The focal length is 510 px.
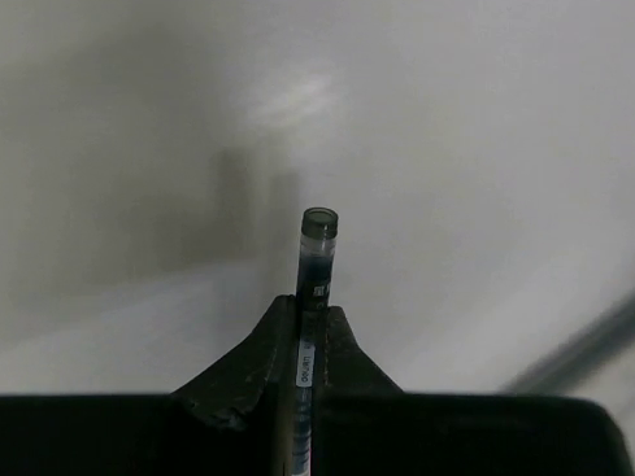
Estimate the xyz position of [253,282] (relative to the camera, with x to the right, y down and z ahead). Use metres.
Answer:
(-0.021, 0.014, 0.166)

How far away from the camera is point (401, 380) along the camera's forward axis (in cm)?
24.4

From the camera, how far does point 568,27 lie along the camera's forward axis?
0.181m

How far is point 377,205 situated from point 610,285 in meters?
0.218

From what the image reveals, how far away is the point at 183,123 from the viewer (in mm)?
130

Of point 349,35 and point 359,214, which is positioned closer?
point 349,35

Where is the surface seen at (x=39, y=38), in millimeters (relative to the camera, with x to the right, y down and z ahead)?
(-57, -41, 106)

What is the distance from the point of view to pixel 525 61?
0.178 metres

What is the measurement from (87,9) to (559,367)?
34.5 centimetres

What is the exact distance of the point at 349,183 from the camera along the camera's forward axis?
0.166m

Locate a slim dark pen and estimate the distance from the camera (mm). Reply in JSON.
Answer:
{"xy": [312, 279], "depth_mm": 137}

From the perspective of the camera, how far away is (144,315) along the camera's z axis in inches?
5.98

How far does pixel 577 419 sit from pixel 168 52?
115mm

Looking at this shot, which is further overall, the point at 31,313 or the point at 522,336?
the point at 522,336

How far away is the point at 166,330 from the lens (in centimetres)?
15.9

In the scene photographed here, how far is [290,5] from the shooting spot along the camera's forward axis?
0.128m

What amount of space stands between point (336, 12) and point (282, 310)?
7.9 cm

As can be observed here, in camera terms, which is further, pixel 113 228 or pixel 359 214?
pixel 359 214
